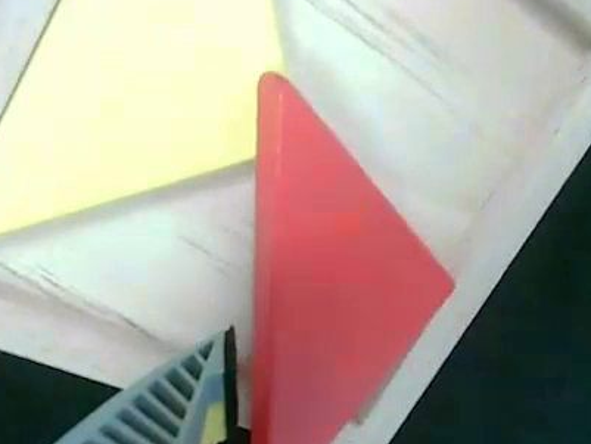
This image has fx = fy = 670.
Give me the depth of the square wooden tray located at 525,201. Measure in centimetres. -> 16 centimetres
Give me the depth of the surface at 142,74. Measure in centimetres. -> 12 centimetres
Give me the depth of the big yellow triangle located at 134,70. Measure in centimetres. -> 12 centimetres
